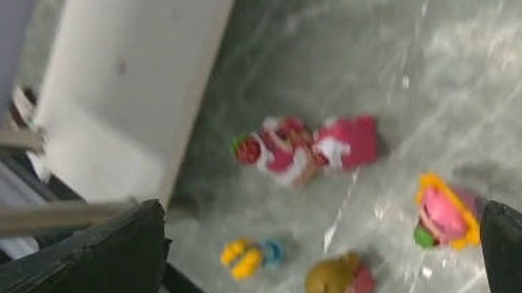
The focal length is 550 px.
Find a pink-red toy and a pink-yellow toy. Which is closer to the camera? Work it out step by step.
Pink-red toy: pixel (285, 150), depth ≈ 42.6 cm
Pink-yellow toy: pixel (448, 209), depth ≈ 34.4 cm
Comparison: 34.4 < 42.6
Closer: pink-yellow toy
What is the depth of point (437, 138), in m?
0.406
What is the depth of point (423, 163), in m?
0.412
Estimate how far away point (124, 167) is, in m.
0.488
